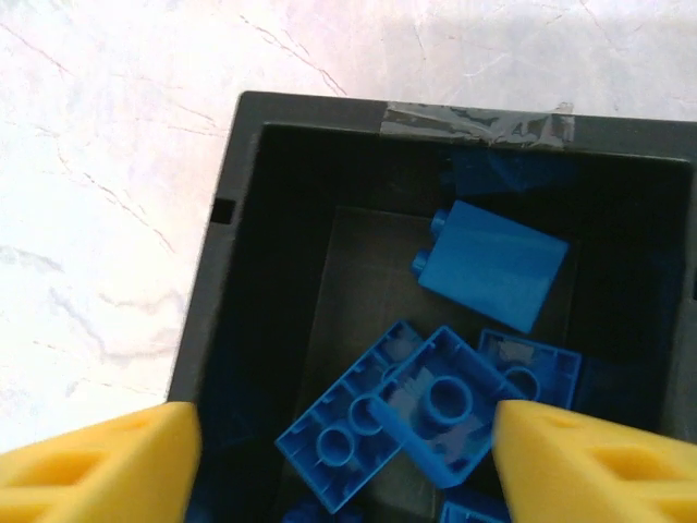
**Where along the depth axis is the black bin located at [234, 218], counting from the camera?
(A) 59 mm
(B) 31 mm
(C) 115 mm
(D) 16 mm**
(C)

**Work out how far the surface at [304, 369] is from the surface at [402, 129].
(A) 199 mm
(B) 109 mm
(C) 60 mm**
(B)

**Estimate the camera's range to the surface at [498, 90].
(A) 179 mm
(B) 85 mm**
(A)

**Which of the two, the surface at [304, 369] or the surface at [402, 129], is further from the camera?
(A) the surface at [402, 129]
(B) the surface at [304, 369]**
(B)

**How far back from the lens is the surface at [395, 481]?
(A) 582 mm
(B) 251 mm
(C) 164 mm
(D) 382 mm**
(C)

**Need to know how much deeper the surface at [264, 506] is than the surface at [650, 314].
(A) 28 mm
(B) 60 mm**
(B)

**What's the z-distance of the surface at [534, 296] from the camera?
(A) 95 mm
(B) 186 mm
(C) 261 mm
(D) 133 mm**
(D)

